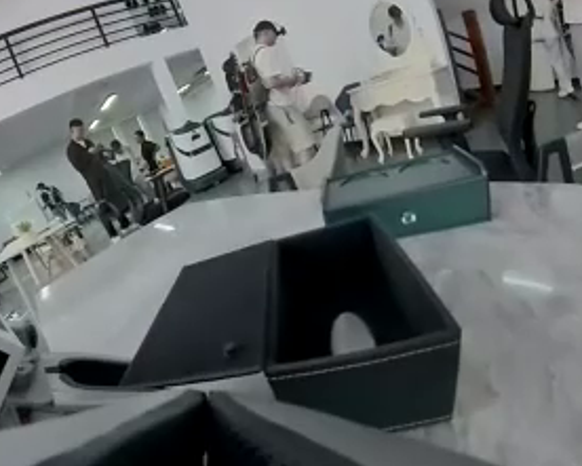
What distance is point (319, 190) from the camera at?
83cm.
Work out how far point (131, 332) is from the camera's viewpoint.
46cm.
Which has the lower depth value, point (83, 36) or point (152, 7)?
Point (83, 36).
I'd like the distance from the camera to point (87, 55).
405cm.
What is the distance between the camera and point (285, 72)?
418cm.
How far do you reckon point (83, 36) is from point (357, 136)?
473cm.
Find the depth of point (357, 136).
389cm.
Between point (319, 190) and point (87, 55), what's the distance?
539cm.
